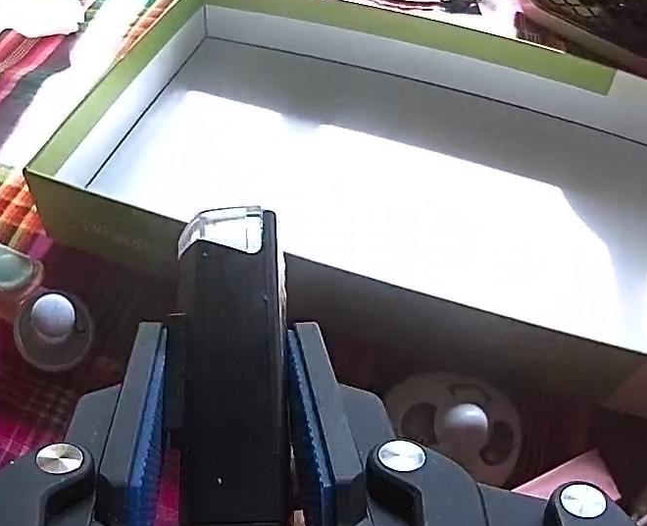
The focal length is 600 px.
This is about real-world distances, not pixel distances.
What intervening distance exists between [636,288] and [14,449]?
0.744 feet

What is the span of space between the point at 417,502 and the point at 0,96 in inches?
10.74

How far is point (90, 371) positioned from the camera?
181 millimetres

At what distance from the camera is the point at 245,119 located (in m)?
0.25

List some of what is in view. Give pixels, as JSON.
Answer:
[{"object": "clear cap", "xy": [225, 233]}]

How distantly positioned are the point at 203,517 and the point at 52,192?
130 mm

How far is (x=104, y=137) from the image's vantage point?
224mm

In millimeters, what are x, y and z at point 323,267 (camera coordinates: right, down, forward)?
(0, 1, 167)

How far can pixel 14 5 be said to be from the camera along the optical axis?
11.02 inches

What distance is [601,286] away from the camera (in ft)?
0.70

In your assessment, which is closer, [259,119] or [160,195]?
[160,195]

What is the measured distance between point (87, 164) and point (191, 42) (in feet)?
0.31

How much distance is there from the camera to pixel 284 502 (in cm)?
9.7

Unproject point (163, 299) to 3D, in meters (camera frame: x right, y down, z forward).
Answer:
(-0.054, 0.013, 0.199)

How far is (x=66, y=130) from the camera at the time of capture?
0.639 ft

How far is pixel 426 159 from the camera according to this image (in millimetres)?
247

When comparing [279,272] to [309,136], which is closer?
[279,272]

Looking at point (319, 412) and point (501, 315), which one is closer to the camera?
point (319, 412)
